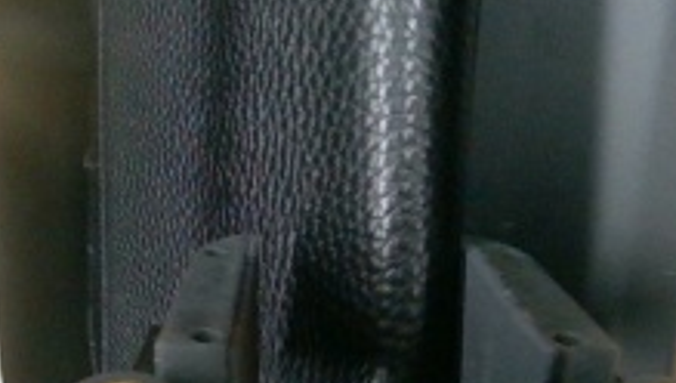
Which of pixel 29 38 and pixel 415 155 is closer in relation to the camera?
pixel 415 155

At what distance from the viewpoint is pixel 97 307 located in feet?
0.593

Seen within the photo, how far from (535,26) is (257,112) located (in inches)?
1.95

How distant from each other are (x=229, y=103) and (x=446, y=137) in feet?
0.163

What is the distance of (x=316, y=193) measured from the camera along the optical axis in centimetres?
10.6

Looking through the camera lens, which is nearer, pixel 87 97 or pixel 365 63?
pixel 365 63

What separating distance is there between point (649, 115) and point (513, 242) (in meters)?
0.030

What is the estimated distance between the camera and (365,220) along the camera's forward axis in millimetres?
98

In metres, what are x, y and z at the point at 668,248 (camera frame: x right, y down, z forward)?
(0.053, 0.009, 0.111)

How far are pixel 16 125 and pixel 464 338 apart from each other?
123 mm

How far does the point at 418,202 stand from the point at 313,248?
0.021 meters

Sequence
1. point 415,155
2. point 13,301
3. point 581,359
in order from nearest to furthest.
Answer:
point 581,359 → point 415,155 → point 13,301

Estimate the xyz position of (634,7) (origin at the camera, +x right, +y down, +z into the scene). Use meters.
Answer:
(0.047, -0.029, 0.113)

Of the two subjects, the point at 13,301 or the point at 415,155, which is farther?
the point at 13,301

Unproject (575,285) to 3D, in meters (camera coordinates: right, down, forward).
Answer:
(0.041, 0.016, 0.118)

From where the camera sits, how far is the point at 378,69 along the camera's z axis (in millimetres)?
97

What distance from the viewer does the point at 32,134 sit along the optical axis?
0.165 m

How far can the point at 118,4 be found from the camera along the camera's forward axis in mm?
169

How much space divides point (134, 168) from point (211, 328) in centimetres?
9.9

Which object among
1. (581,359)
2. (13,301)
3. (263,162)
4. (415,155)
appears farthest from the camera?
(13,301)

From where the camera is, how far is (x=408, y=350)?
0.095 metres

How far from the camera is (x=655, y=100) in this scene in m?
0.112

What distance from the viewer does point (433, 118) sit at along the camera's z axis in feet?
0.314
